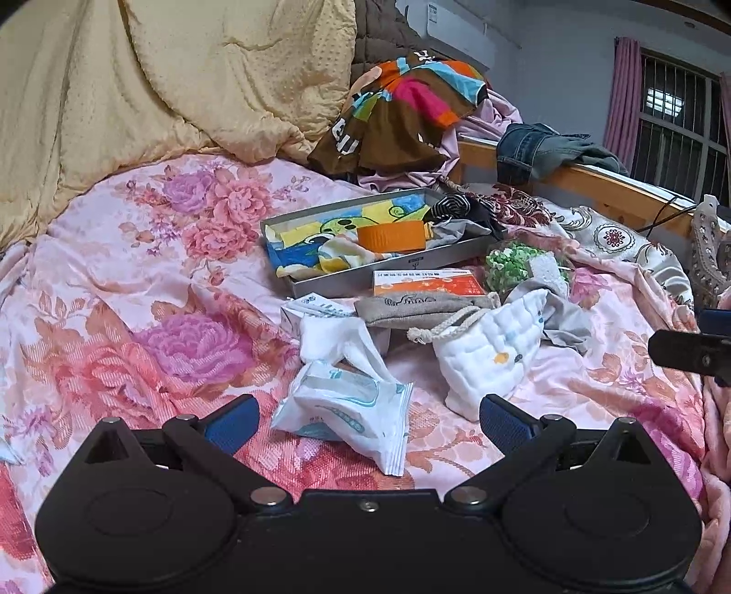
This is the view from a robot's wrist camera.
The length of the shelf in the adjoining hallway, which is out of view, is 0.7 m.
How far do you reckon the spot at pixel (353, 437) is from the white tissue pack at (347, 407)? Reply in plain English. Around 0.02 m.
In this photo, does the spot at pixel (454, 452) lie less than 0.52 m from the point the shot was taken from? Yes
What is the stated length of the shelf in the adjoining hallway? The shelf in the adjoining hallway is stated to be 0.7 m long.
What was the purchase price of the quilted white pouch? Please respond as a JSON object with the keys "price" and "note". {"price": null, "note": "The purchase price cannot be determined from the photo."}
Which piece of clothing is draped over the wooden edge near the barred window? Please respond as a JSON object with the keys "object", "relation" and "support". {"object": "blue denim garment", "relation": "on", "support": "wooden edge"}
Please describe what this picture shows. The picture shows a black gripper in front of a bed that is covered with floral fabric and scattered with pouches, packages, clothing and a grey tray of folded items.
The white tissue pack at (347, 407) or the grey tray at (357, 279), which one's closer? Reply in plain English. The white tissue pack is closer.
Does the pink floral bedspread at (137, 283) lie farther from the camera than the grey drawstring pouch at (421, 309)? Yes
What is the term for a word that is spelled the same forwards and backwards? A palindrome.
